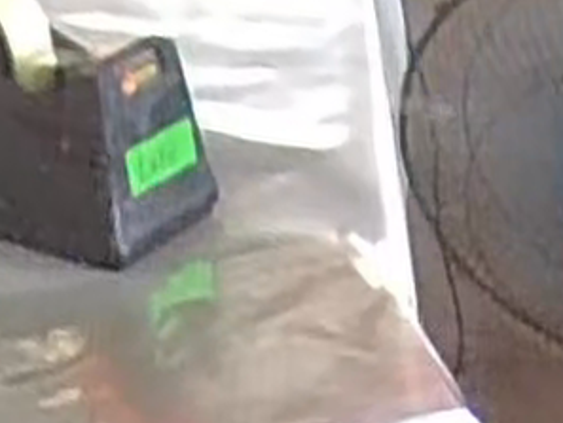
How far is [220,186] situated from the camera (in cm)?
70.4

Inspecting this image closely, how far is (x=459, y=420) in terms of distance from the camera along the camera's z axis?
526 millimetres

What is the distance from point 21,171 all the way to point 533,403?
85.0 cm

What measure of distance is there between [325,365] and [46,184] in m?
0.17

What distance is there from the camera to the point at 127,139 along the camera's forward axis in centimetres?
65.0

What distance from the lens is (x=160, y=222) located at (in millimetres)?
669

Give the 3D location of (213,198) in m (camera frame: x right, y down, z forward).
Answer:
(-0.031, -0.006, 0.688)

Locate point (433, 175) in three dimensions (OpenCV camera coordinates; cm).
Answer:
(10.2, -2.4, 99.9)

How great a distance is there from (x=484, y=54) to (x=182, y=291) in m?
0.35

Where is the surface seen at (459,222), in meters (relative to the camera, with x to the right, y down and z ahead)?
(0.125, 0.008, 1.043)

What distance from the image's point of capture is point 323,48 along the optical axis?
34.34 inches

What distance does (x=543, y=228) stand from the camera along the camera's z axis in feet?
3.42

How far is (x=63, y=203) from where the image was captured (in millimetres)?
666

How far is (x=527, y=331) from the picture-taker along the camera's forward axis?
113.1cm

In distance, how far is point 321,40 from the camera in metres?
0.88
